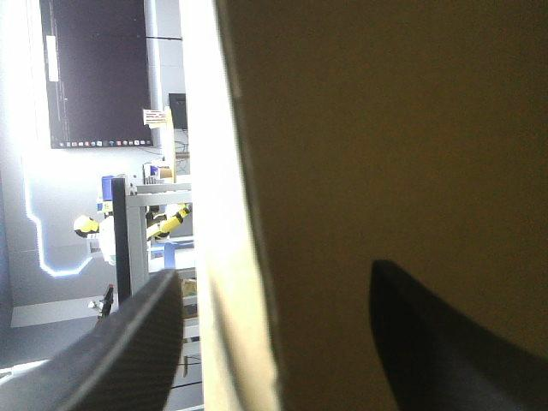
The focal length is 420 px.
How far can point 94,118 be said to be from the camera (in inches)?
182.63

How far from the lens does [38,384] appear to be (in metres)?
0.066

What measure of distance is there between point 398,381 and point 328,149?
0.076 metres

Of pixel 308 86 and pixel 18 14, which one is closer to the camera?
pixel 308 86

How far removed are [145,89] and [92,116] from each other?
0.632 metres

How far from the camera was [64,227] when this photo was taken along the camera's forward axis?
4784 mm

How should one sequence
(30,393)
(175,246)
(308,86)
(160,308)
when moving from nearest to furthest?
1. (30,393)
2. (160,308)
3. (308,86)
4. (175,246)

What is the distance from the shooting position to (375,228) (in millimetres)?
148

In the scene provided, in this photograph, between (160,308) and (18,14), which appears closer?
(160,308)

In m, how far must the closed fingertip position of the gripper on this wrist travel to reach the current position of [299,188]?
0.039

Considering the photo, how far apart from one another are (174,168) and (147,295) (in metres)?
2.969

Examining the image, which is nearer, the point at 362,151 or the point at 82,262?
the point at 362,151

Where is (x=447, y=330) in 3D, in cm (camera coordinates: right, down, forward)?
(3.3, 2.8, 8.1)

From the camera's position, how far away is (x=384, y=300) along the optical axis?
0.105 m

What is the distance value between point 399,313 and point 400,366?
0.040 ft

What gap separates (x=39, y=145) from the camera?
4.574 m

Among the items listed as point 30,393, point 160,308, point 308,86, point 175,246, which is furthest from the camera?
point 175,246

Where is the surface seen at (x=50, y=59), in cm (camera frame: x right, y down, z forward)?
(-227.0, -129.3, 442.4)

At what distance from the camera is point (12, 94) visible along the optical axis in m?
4.426

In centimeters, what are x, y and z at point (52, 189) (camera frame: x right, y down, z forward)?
(-238.8, 5.8, 468.2)

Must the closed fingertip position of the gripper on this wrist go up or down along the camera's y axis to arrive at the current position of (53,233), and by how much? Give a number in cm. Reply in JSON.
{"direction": "down", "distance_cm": 51.5}

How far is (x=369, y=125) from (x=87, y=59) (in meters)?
4.961

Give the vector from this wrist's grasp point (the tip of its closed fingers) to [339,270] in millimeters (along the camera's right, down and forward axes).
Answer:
(22, -3, 22)

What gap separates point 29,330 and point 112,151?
6.907 feet

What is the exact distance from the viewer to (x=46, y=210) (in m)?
4.698

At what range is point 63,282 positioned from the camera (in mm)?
4901

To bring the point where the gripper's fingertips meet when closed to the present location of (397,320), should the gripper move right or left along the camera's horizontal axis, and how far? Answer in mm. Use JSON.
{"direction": "right", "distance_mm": 28}
